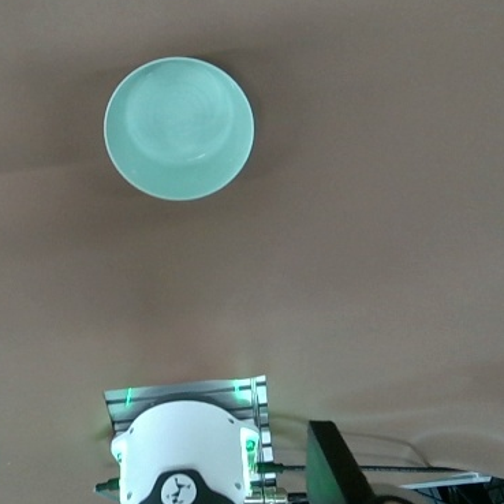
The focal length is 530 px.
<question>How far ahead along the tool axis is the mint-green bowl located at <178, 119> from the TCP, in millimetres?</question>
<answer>311 millimetres</answer>
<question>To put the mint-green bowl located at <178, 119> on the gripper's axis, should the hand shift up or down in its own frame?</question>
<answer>up</answer>
